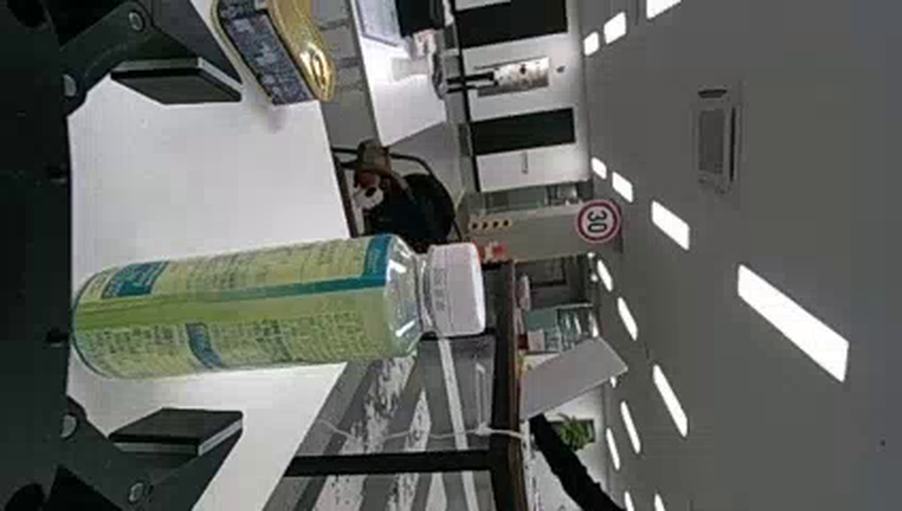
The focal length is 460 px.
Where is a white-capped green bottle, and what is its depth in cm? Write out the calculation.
Location: (235, 309)
Opposite edges: (273, 251), (283, 365)
Apparent size = √((283 - 273)² + (365 - 251)²) = 114 px
Real size ≈ 4.9 cm
Distance = focal length × real size / apparent size = 460 × 4.9 / 114 = 19.8 cm
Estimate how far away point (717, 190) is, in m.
3.774
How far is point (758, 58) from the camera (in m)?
3.044
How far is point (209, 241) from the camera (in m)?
0.310
